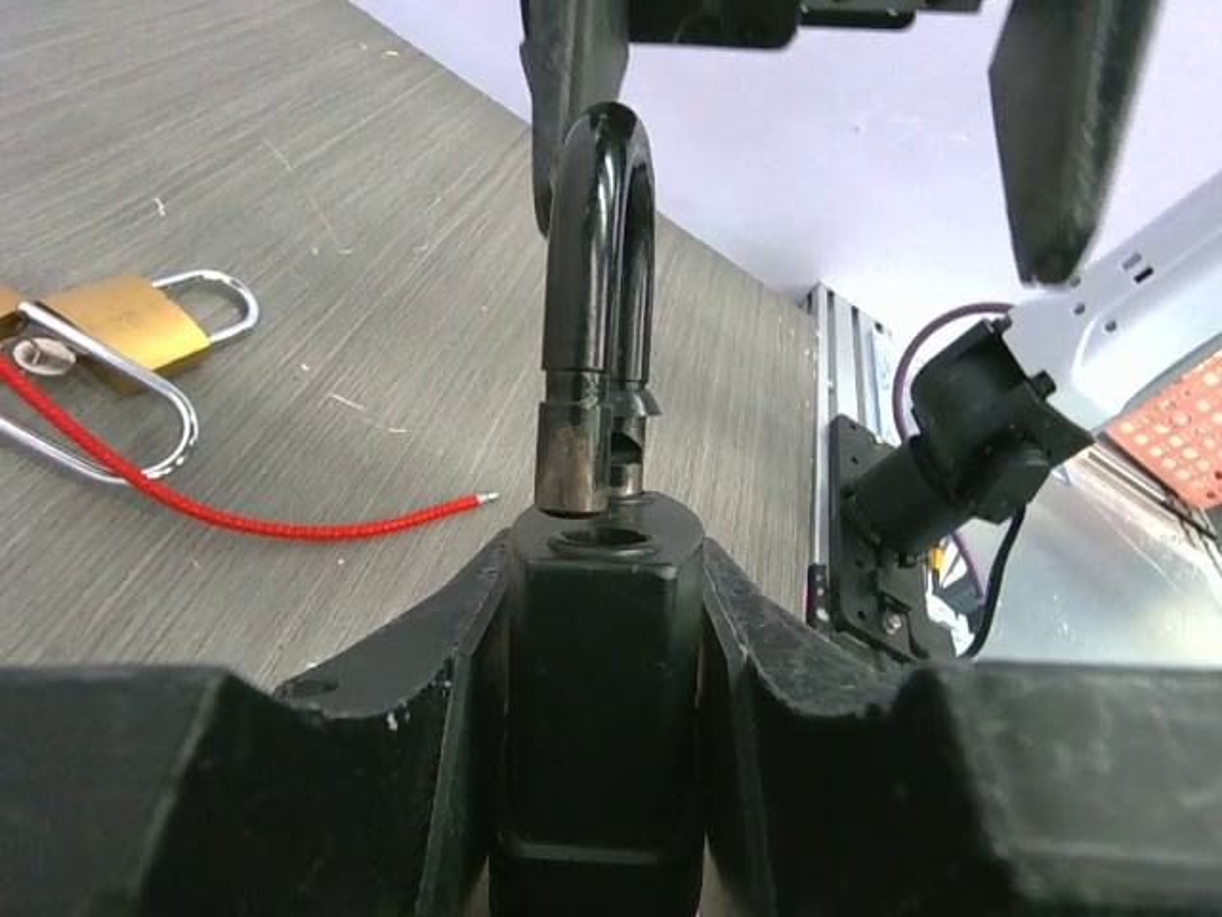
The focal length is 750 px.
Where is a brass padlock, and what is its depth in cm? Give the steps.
Position in the image: (128, 314)
Opposite edges: (83, 330), (258, 317)
Span in the image = sqrt((258 - 83)^2 + (330 - 317)^2) = 175 px
True span ≈ 7.2 cm
Depth = focal length * true span / span in the image = 750 * 7.2 / 175 = 30.9 cm
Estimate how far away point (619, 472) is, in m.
0.105
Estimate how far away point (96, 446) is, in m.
0.258
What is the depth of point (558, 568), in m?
0.083
